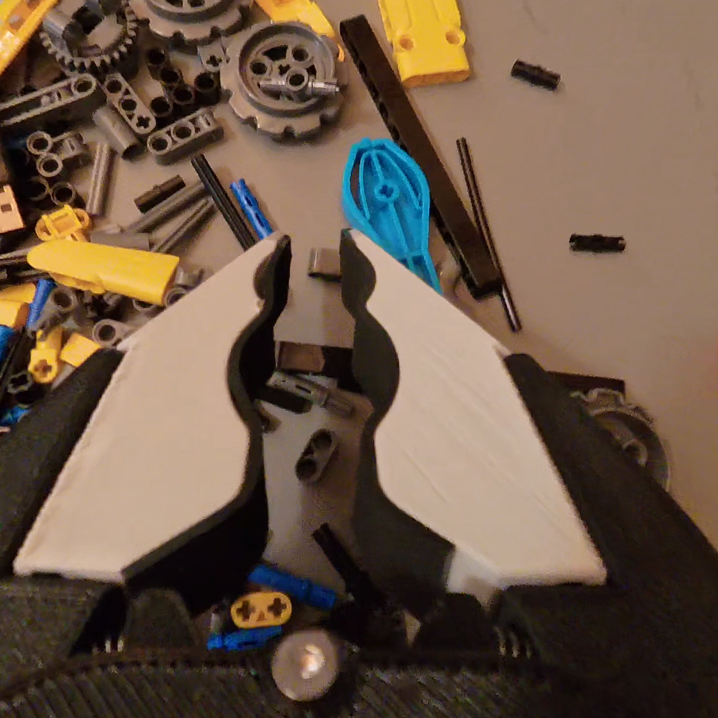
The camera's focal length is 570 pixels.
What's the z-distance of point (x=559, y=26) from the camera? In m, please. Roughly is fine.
about 0.20 m
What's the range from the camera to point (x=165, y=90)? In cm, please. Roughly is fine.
about 17 cm
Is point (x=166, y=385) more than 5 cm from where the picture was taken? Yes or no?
yes
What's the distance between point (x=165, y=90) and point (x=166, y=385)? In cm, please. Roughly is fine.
about 13 cm
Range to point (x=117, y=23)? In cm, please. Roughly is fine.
about 16 cm
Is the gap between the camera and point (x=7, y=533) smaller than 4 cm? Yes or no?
no
